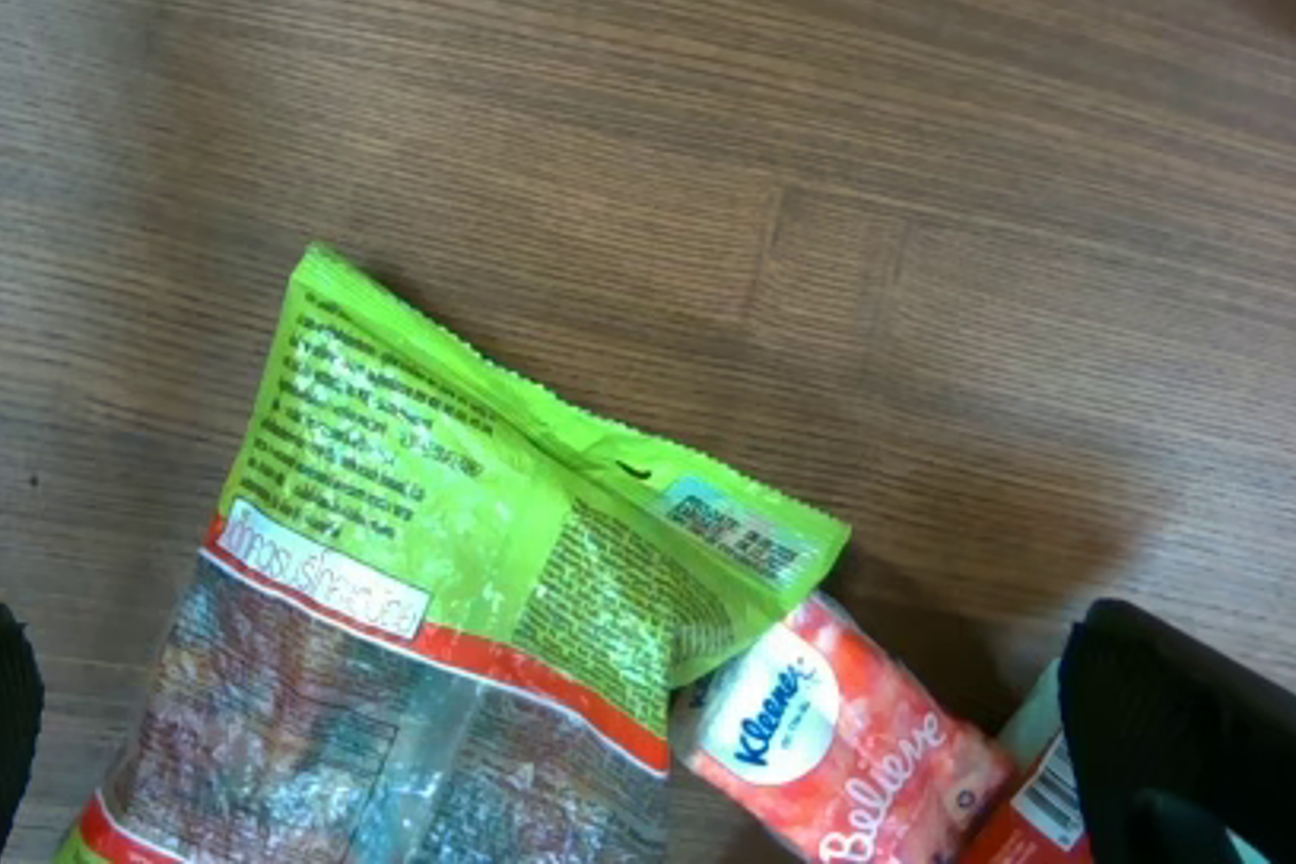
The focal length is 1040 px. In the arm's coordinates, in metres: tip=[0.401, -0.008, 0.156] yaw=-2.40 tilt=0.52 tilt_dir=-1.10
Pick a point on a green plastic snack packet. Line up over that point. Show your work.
Green plastic snack packet: at (493, 563)
Where the gripper would land: (459, 476)
Gap right in the picture: about 0.008 m
Gap up in the picture: about -0.018 m
Picture right, in the arm's axes = (cos(yaw), sin(yaw)) = (cos(-2.40), sin(-2.40)) = (-0.737, -0.675)
Picture up, in the arm's axes = (-sin(yaw), cos(yaw)) = (0.675, -0.737)
Move = gap right * picture right + gap up * picture up = 0.008 * (-0.737, -0.675) + (-0.018) * (0.675, -0.737) = (-0.018, 0.008) m
Target = tip + move = (0.401, -0.008) + (-0.018, 0.008) = (0.383, 0.000) m
Distance to move = sqrt((-0.018)^2 + 0.008^2) = 0.01970 m
Lined up before the move (within 0.02 m)? 0.01970 < 0.02, so yes
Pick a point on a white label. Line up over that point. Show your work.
White label: at (309, 567)
Where the gripper would land: (459, 476)
Gap right in the picture: about -0.032 m
Gap up in the picture: about -0.020 m
Picture right, in the arm's axes = (cos(yaw), sin(yaw)) = (cos(-2.40), sin(-2.40)) = (-0.737, -0.675)
Picture up, in the arm's axes = (-sin(yaw), cos(yaw)) = (0.675, -0.737)
Move = gap right * picture right + gap up * picture up = -0.032 * (-0.737, -0.675) + (-0.020) * (0.675, -0.737) = (0.010, 0.036) m
Target = tip + move = (0.401, -0.008) + (0.010, 0.036) = (0.411, 0.028) m
Distance to move = sqrt(0.010^2 + 0.036^2) = 0.037 m
Lined up before the move (within 0.02 m)? 0.037 >= 0.02, so no
